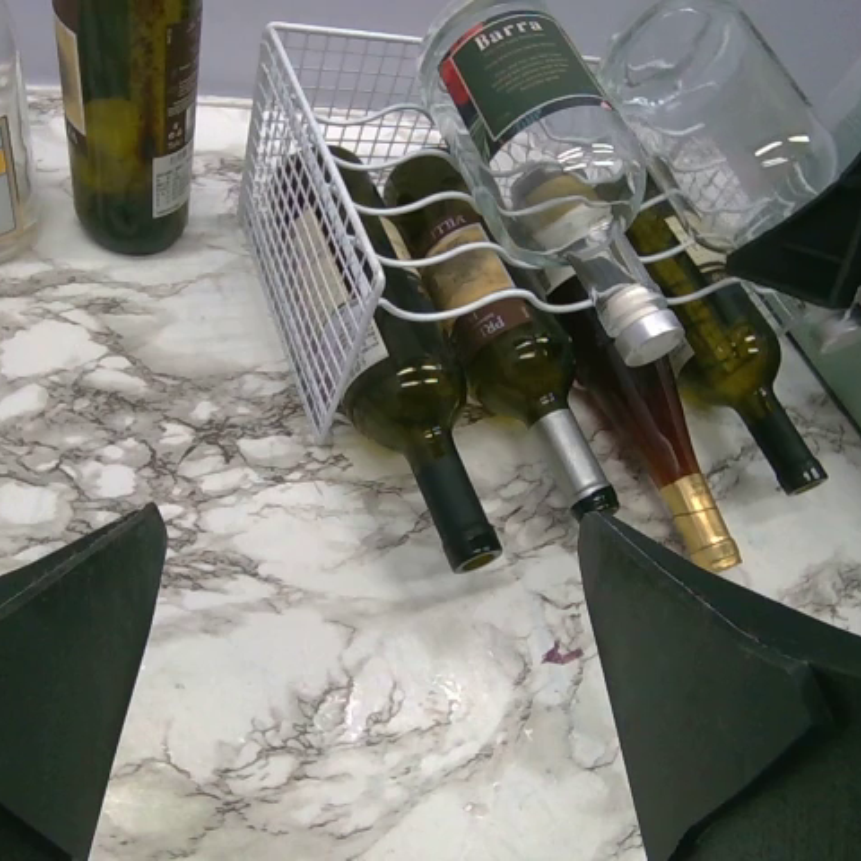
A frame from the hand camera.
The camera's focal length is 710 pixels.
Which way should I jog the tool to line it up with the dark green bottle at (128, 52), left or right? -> left
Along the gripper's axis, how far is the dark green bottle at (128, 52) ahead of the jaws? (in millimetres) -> 304 mm
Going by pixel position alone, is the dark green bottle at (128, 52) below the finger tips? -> no
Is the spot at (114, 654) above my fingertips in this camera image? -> no
